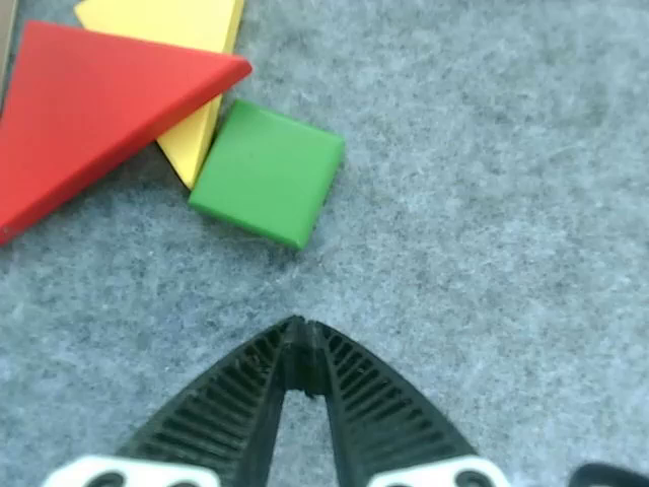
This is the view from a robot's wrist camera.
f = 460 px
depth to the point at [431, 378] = 13.2 cm
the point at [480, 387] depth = 13.2 cm
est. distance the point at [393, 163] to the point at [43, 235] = 10.8 cm
